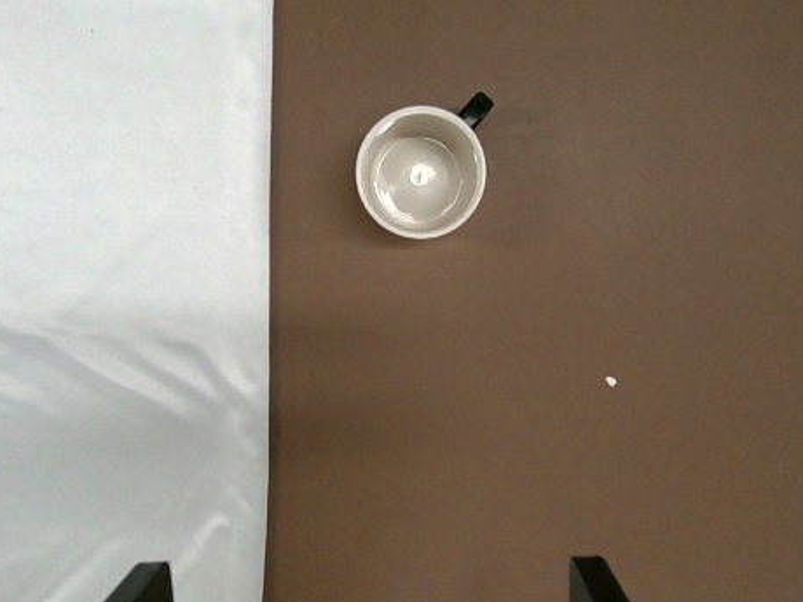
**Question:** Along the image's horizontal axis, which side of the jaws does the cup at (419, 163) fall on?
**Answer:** right

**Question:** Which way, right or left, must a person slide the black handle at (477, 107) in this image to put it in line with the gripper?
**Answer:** left

